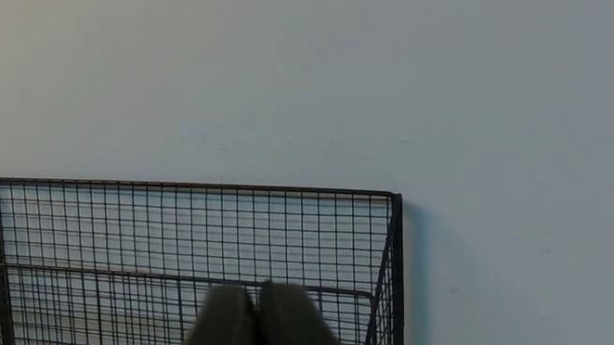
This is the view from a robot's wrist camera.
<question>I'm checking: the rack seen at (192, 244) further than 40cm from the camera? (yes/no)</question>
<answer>Yes.</answer>
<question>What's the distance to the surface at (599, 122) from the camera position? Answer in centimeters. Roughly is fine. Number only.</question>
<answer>57</answer>
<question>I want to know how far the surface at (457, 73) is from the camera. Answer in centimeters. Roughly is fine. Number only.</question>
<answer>58</answer>
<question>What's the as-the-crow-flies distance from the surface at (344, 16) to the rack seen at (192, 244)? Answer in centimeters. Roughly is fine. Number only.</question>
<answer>22</answer>
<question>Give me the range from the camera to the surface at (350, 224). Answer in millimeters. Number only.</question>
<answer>640</answer>
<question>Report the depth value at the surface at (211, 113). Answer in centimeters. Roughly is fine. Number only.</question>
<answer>63</answer>
